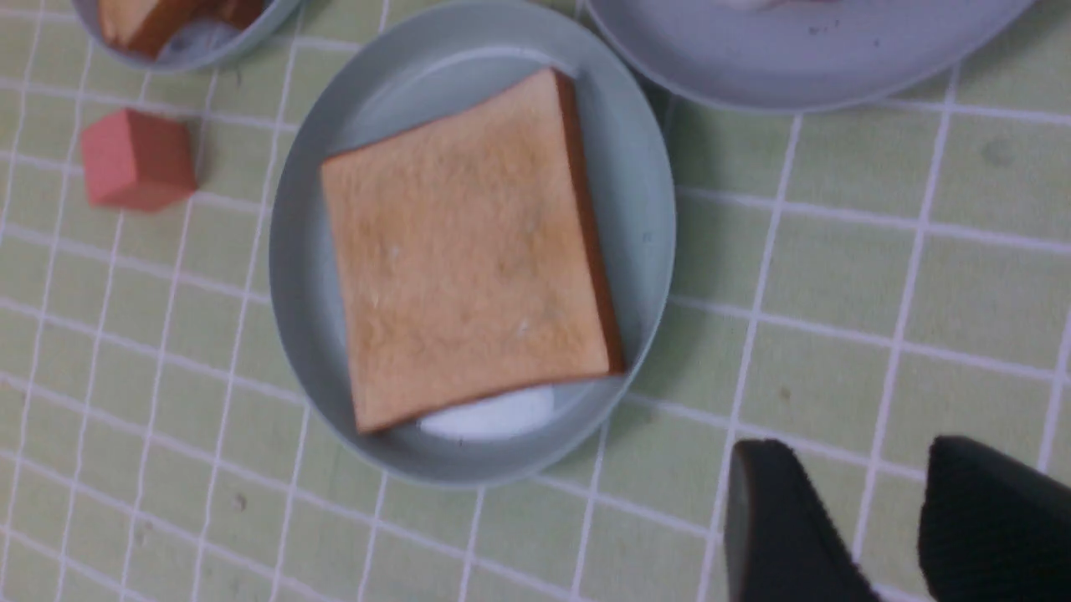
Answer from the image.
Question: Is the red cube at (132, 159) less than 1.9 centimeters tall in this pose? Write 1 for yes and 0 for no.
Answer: 0

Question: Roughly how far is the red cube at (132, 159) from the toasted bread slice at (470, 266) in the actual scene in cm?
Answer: About 18.6 centimeters.

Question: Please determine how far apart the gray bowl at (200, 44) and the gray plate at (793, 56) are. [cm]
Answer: About 28.2 centimeters.

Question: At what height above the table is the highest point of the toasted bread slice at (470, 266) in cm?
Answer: About 2.5 centimeters.

